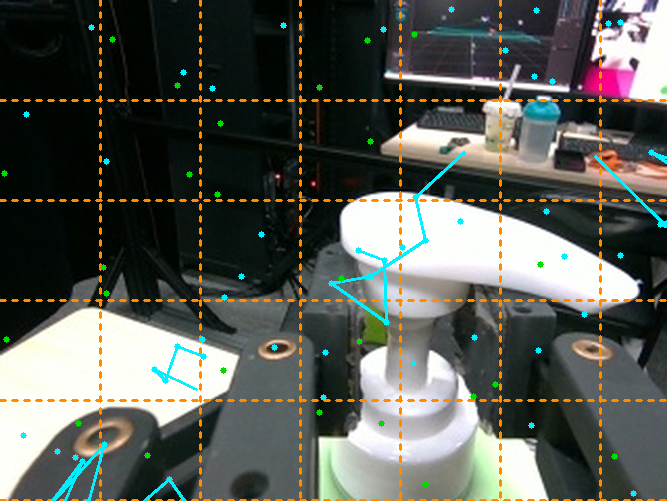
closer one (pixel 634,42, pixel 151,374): pixel 151,374
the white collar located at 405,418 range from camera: 0.1 m
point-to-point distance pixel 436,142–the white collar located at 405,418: 1.3 m
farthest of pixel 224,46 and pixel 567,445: pixel 224,46
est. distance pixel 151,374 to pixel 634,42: 1.5 m
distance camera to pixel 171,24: 1.4 m
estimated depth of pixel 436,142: 1.3 m
